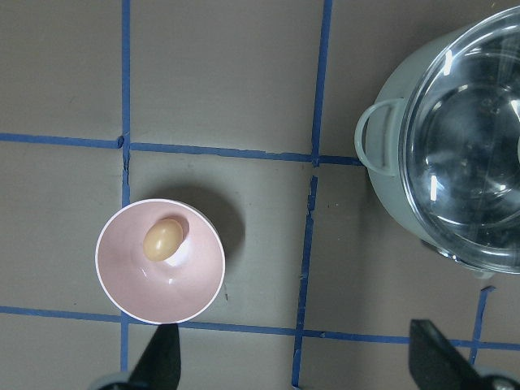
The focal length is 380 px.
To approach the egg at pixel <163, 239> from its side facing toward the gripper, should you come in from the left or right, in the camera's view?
Right
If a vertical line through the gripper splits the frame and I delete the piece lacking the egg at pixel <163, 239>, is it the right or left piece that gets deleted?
Right
